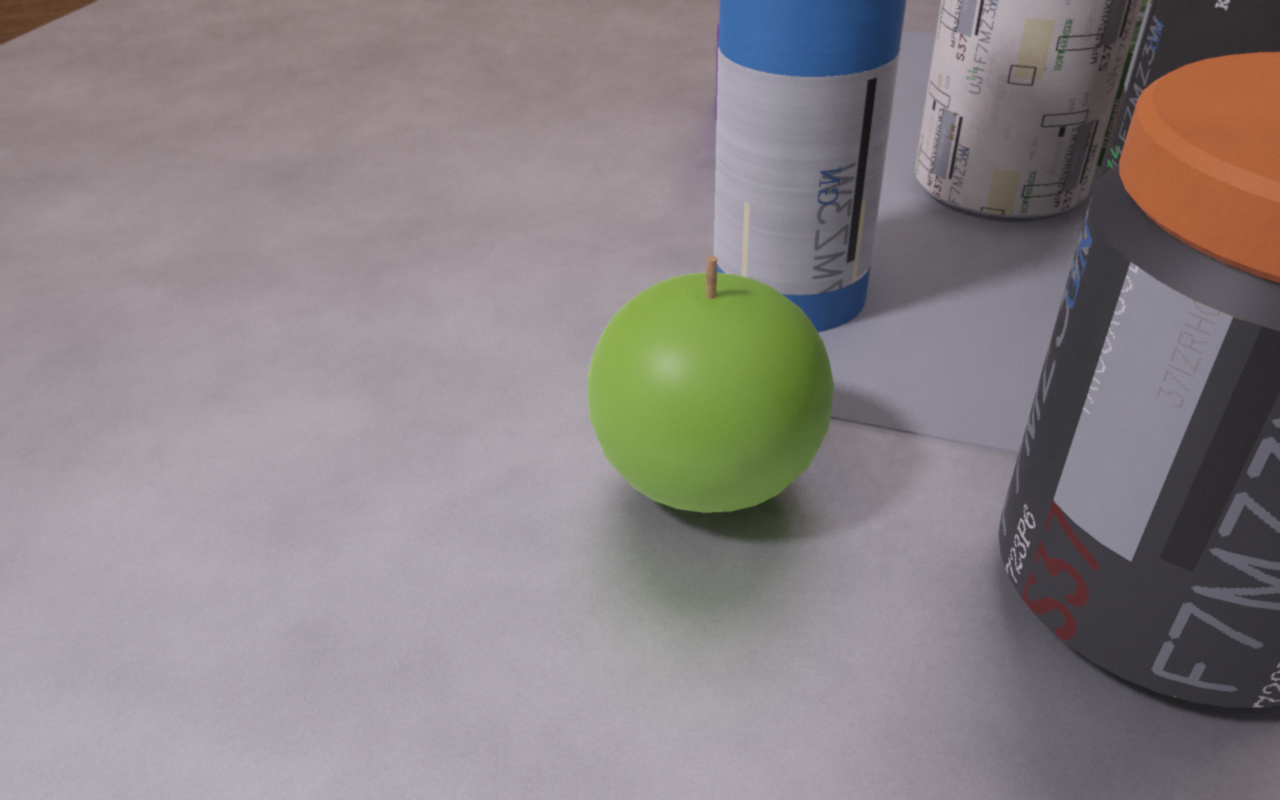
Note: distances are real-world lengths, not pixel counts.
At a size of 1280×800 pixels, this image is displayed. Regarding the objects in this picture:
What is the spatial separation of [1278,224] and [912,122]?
31.6cm

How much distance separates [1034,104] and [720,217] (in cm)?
12.2

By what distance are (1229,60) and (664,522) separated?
0.156 meters

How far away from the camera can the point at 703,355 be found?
0.712 feet

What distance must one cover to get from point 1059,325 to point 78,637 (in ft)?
0.748

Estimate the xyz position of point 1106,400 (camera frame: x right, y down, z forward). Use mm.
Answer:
(85, 0, 178)

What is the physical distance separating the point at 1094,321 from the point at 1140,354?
0.012 meters

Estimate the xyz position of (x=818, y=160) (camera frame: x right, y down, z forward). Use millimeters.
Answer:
(51, -68, 276)

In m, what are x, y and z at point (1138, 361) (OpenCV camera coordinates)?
(0.086, -0.007, 0.168)

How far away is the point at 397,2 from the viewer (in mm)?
613

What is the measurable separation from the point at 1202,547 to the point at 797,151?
15.0cm

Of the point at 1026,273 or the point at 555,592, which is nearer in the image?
the point at 555,592

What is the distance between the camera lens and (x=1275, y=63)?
0.180 meters

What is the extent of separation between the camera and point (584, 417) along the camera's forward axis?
0.284m

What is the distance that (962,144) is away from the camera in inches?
13.96

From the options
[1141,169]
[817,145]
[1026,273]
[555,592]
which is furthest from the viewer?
[1026,273]

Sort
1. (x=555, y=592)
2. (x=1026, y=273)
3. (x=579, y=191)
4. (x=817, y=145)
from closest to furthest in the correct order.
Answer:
(x=555, y=592), (x=817, y=145), (x=1026, y=273), (x=579, y=191)

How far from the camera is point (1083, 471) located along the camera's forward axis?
0.618 feet

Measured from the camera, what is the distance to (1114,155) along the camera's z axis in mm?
292

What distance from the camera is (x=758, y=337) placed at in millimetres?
220

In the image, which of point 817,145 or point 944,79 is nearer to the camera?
point 817,145

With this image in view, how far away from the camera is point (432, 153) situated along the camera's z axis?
43.2cm
